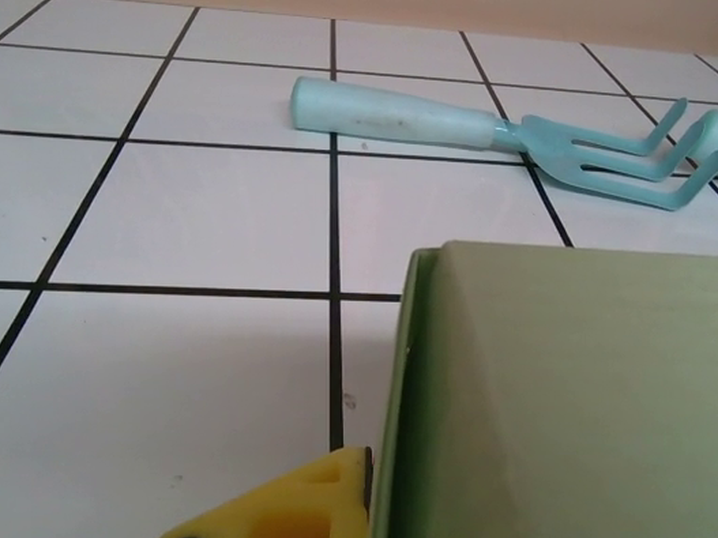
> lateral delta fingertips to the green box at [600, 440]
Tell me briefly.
Roughly 2.7 cm to the right.
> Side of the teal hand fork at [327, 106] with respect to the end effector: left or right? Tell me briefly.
Looks like left.
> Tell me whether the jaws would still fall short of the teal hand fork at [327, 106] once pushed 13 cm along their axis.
Yes.
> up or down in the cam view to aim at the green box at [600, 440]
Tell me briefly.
Should be up.
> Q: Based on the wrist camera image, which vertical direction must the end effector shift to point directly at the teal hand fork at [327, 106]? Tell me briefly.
Needs to go up.
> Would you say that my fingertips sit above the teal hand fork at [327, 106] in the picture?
No.
